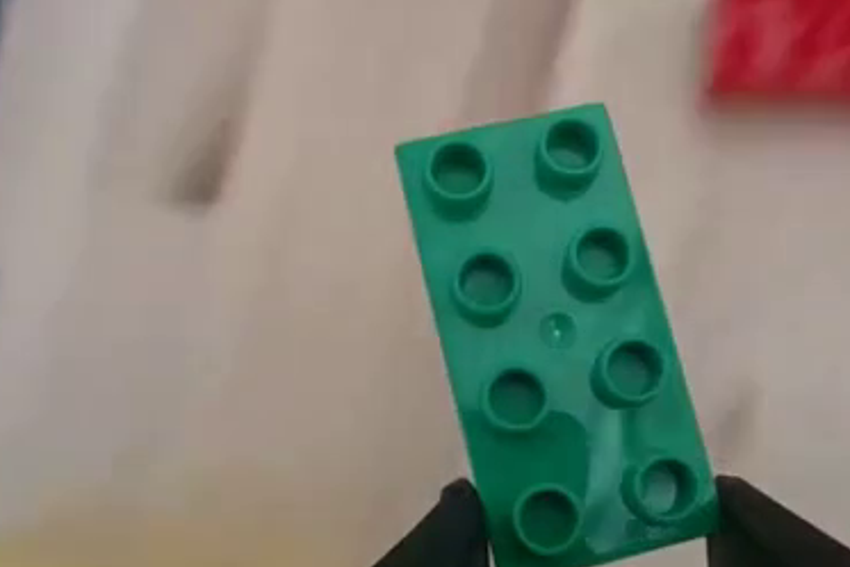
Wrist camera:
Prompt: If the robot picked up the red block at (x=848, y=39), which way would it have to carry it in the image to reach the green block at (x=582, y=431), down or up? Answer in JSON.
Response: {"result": "down"}

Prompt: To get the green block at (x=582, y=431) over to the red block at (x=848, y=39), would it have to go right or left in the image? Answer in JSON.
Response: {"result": "right"}

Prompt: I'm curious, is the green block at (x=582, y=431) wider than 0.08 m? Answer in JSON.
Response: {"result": false}

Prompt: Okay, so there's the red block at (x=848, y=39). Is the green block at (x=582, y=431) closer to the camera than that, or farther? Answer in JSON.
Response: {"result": "closer"}

